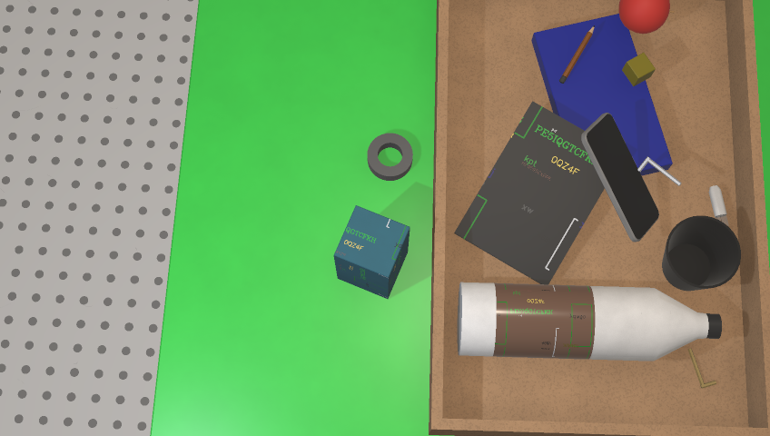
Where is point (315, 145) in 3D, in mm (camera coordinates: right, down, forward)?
(-90, -94, 1492)

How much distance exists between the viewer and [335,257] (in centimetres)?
133.3

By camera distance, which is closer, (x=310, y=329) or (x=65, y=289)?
(x=310, y=329)

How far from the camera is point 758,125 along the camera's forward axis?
55.99 inches

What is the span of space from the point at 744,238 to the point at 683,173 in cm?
11.5

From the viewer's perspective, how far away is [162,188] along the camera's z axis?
219.0cm

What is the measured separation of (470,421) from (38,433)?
1045 mm

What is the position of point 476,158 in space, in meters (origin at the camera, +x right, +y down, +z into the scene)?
(0.118, -0.077, 1.485)

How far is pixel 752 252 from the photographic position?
1.399m

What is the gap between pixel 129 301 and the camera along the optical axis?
213.1 centimetres

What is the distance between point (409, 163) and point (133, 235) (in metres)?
0.867

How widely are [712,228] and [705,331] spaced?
128 mm

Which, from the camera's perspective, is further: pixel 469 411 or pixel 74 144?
pixel 74 144

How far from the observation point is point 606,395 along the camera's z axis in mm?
1404

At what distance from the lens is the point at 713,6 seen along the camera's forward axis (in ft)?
5.066

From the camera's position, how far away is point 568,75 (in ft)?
4.883

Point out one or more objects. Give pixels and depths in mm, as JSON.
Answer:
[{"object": "box", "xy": [371, 252], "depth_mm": 1327}, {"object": "pencil", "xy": [577, 55], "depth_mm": 1482}]

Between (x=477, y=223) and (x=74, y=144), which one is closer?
(x=477, y=223)
